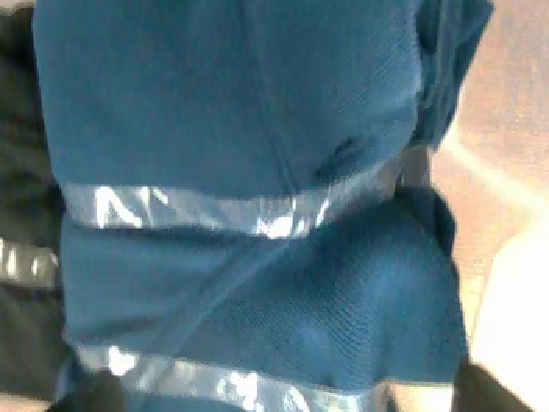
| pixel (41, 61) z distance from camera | 142mm. |
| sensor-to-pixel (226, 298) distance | 148mm. |
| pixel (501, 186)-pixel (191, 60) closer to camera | Pixel (191, 60). |
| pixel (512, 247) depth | 218mm. |
